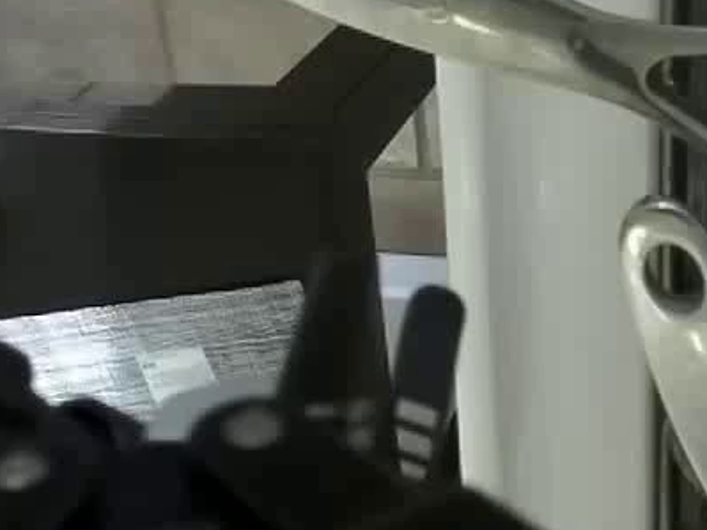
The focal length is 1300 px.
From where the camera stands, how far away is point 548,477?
495mm

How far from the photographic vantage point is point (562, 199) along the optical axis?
1.428 ft

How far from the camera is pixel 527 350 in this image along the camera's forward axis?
0.470 metres

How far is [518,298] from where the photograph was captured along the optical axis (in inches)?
18.15

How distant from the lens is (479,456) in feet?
1.639

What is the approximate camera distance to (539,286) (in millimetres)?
455

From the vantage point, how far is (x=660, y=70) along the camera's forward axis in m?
0.345

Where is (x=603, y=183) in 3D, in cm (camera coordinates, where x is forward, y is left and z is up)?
(42.7, -8.3, 2.7)

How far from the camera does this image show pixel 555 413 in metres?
0.480

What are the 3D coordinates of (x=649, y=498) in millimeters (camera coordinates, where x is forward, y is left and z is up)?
(484, -111, -87)

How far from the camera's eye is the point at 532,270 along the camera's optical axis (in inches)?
17.84
